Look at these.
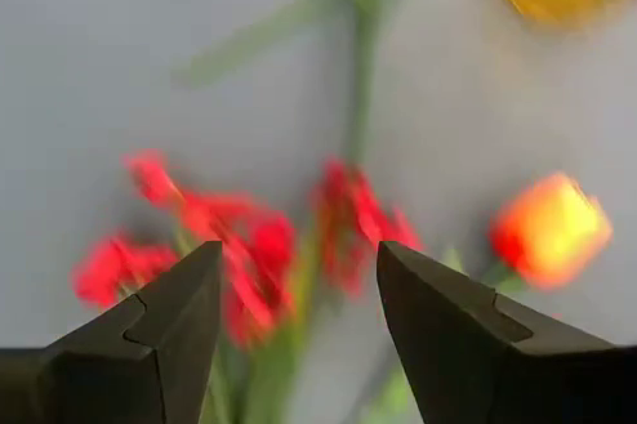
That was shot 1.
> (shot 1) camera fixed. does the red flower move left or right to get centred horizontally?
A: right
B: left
A
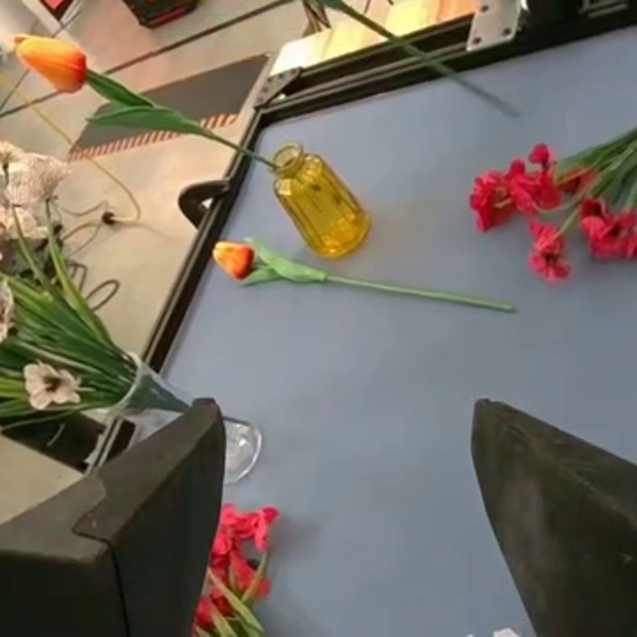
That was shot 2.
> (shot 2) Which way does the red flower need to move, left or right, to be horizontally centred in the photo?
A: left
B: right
A
